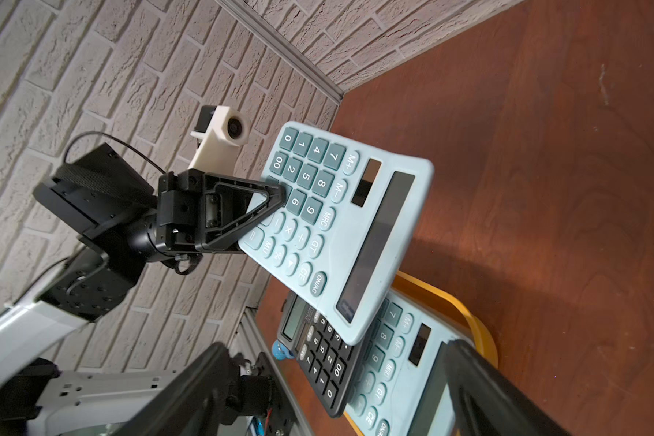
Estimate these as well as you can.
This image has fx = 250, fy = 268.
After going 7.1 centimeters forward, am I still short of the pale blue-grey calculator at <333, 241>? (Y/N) Y.
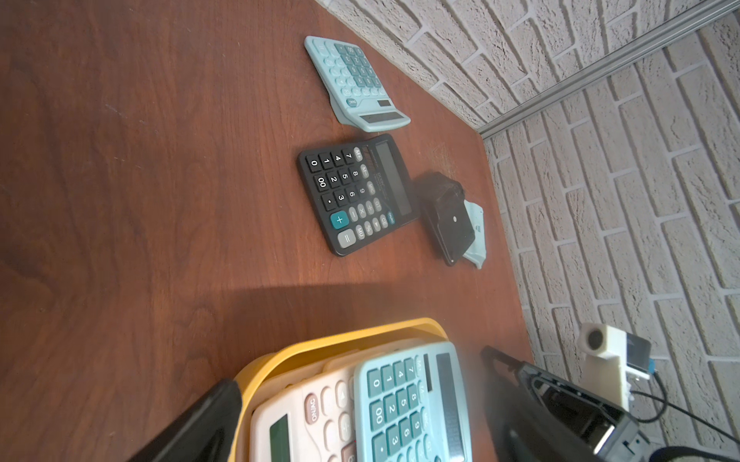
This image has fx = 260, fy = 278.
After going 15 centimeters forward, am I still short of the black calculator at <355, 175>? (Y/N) Y.
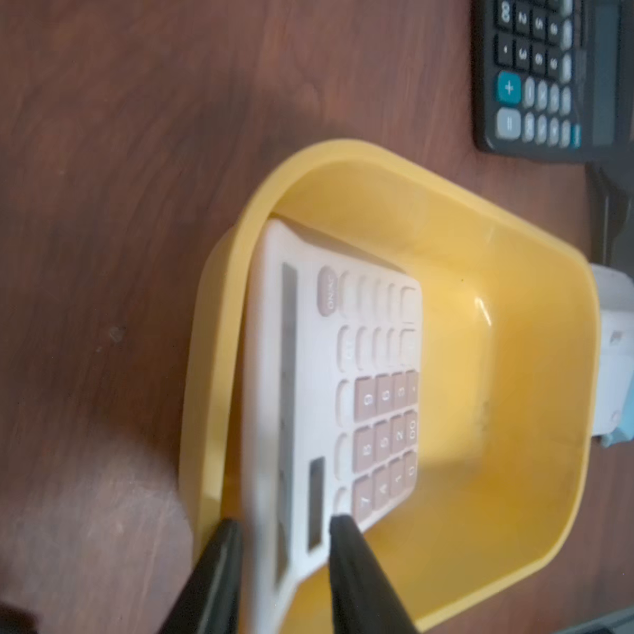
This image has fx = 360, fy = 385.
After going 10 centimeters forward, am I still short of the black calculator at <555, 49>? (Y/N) Y.
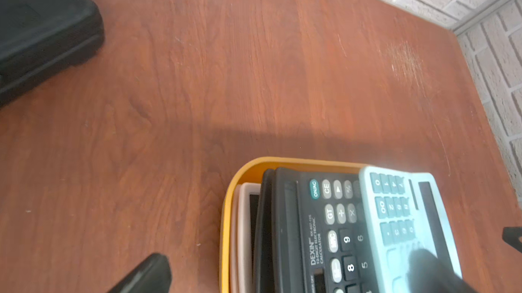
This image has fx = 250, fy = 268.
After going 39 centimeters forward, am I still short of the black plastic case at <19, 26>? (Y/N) N.
